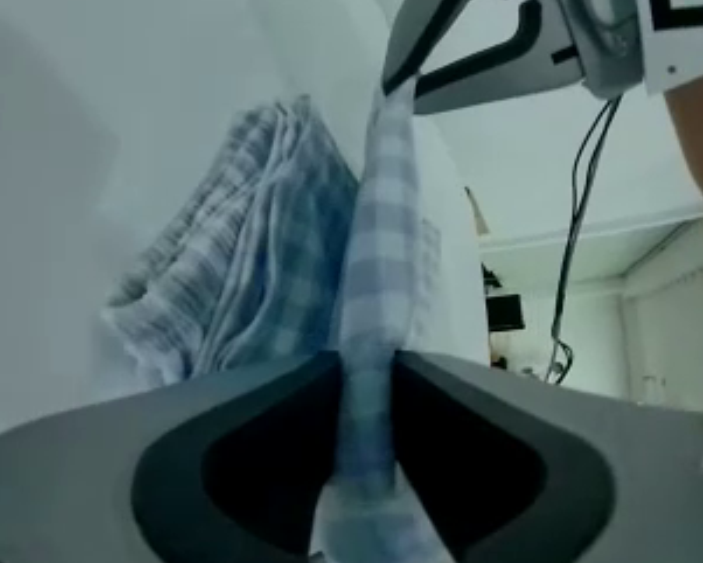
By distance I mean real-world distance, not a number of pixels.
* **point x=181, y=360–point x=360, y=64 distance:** 32.8 centimeters
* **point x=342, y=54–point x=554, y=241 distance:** 197.1 centimeters
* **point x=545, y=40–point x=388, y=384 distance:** 16.4 centimeters
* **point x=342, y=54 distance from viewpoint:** 28.5 centimeters
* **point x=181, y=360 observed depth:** 12.5 centimeters
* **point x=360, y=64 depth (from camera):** 32.0 centimeters
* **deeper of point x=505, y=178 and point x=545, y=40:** Point x=505, y=178
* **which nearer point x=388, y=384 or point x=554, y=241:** Point x=388, y=384
